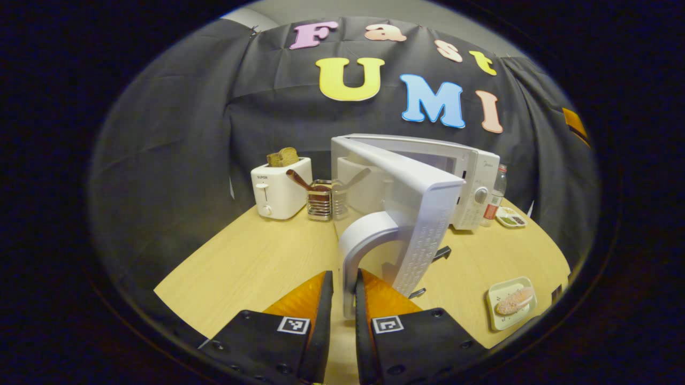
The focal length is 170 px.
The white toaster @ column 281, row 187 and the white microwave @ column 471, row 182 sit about 53 centimeters from each other.
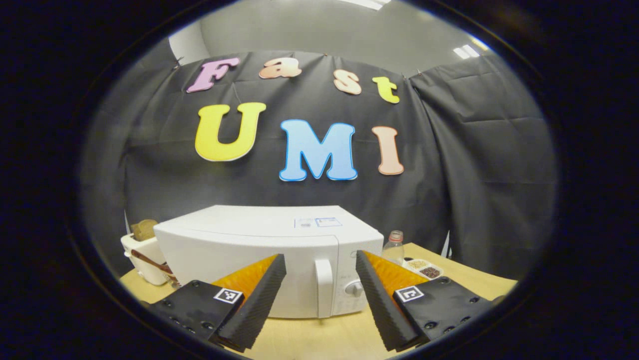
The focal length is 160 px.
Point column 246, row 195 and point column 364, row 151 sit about 62 centimeters from each other.
